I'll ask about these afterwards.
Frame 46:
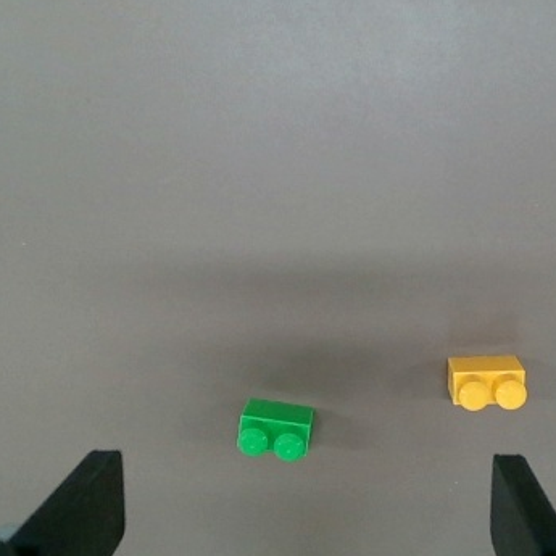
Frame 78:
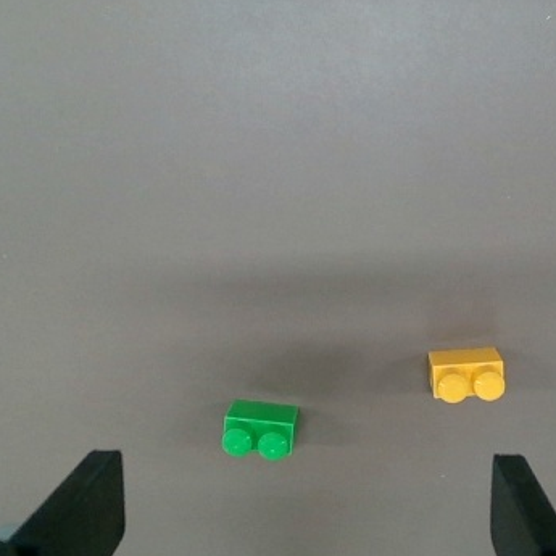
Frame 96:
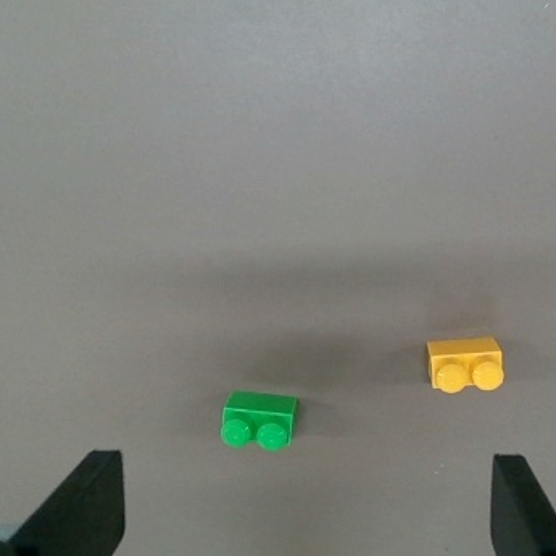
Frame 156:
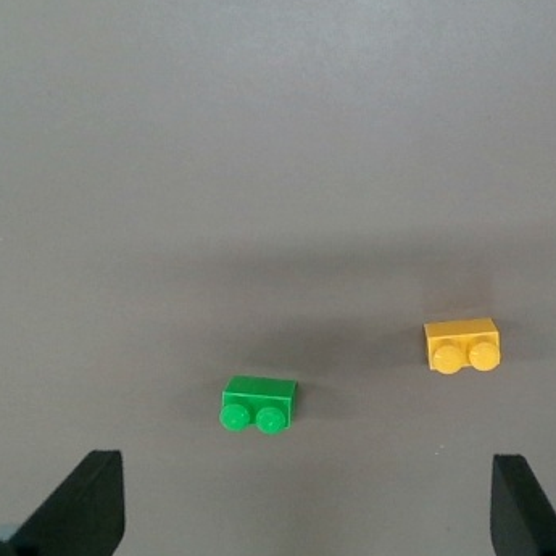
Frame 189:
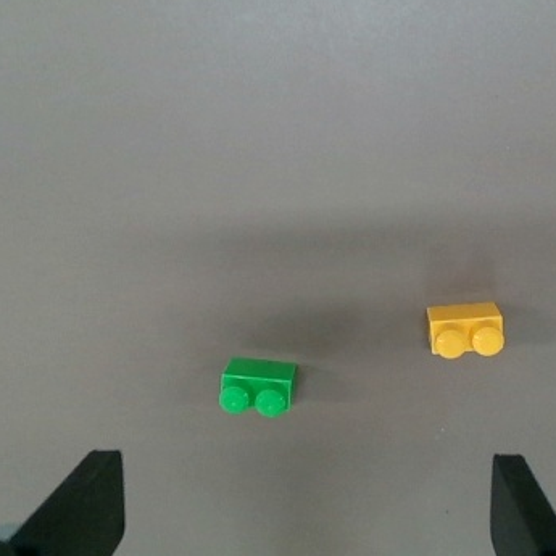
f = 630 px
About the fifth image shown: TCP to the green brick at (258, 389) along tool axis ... 38 centimetres
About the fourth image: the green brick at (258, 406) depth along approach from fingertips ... 38 centimetres
